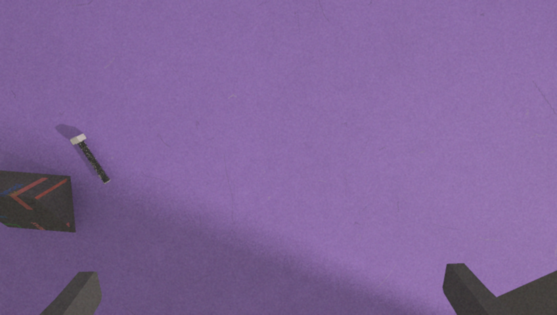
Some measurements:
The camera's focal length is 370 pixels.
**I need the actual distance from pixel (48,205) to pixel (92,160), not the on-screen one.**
1.3 inches

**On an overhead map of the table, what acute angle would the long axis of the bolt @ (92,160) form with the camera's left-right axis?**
63 deg

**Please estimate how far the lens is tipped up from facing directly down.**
17 deg

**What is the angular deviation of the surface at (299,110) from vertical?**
90 deg

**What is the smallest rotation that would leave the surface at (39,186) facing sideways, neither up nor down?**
0 deg

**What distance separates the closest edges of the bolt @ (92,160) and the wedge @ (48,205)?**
0.7 inches

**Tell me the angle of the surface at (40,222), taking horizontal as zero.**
40 deg

